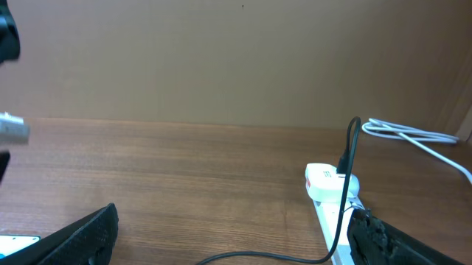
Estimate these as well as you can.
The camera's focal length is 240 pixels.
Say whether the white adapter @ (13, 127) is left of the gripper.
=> Yes
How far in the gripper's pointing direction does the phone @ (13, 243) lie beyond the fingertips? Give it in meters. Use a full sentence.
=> Along the tool axis, the phone @ (13, 243) sits beyond the tool tip by 0.136m.
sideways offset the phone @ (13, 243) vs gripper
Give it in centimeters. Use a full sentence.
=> Taken left-right from the claw, the phone @ (13, 243) is located 27.3cm left.
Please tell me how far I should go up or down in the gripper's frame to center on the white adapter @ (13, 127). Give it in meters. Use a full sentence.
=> The up/down offset of the white adapter @ (13, 127) from the tool axis, in the gripper's frame, is 0.035m down.
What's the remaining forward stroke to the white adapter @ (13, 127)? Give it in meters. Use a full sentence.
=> Moving straight along its axis, the tool tip reaches the level of the white adapter @ (13, 127) after 0.171m.
